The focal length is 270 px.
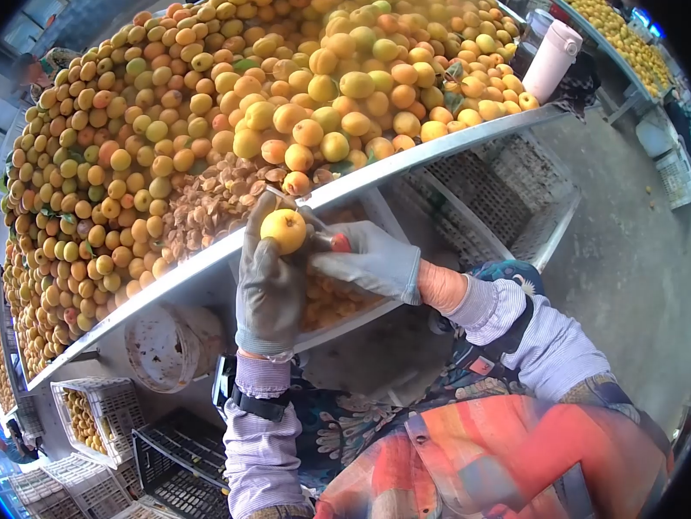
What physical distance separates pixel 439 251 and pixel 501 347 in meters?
0.57

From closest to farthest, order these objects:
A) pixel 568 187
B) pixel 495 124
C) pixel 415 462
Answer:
pixel 415 462, pixel 495 124, pixel 568 187

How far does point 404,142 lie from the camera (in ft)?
1.19

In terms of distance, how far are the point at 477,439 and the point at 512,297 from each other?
0.523 ft

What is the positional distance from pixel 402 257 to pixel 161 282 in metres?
0.36

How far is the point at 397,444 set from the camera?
23.3 centimetres

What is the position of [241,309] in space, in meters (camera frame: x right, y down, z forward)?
(-0.103, 0.049, 0.246)

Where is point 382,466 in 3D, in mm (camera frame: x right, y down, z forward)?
(40, 203, 202)

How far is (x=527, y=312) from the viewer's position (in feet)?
0.78

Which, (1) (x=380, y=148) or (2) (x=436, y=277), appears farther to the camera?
(1) (x=380, y=148)

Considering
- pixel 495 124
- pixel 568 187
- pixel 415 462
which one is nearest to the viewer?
pixel 415 462

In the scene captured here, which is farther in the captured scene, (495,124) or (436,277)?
(495,124)

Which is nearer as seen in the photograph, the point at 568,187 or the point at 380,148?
the point at 380,148

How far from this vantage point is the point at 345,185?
13.35 inches

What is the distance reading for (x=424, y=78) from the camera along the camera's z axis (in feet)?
1.11

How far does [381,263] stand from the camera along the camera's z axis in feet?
0.81

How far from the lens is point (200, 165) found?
0.40m

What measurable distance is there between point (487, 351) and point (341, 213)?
1.873 feet

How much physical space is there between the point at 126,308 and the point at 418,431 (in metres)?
0.49

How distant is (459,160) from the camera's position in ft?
2.63

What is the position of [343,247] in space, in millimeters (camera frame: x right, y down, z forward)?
(-2, -11, 258)

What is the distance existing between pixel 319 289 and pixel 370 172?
1.354 ft

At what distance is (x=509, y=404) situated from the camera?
21.1cm
